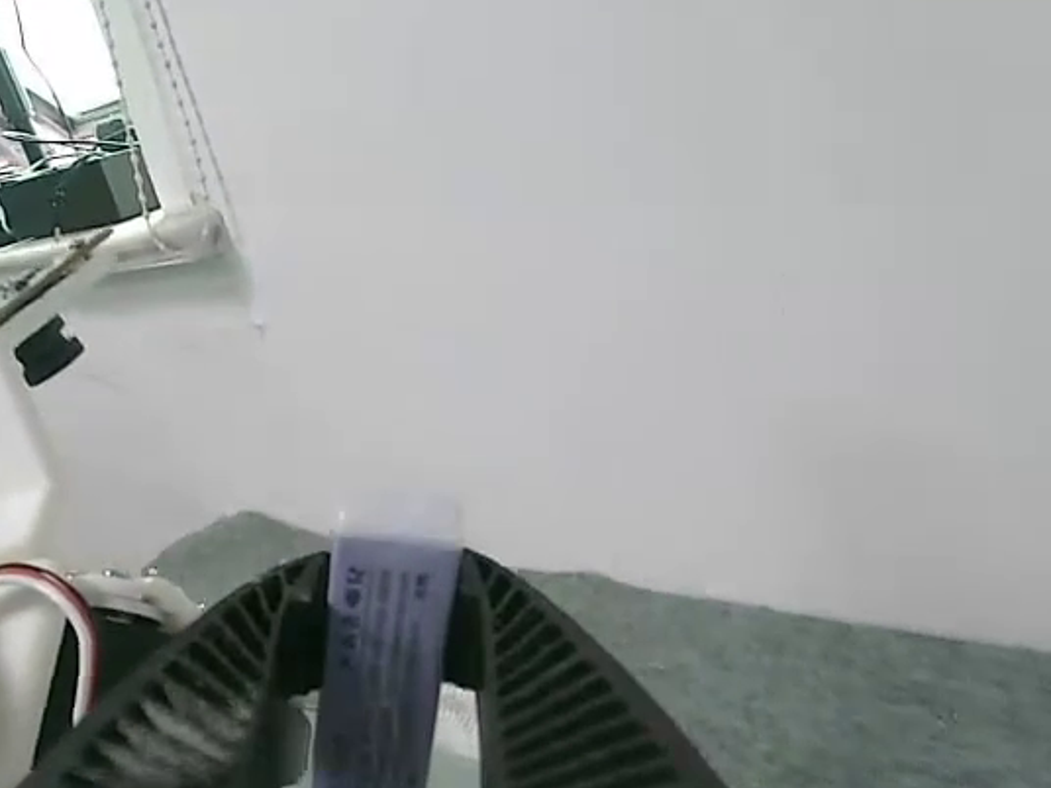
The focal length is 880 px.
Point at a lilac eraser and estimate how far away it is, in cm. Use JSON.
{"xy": [373, 694], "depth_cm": 12.2}
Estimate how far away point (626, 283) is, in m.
0.53
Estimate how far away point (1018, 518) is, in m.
0.46
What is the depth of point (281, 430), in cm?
75.3
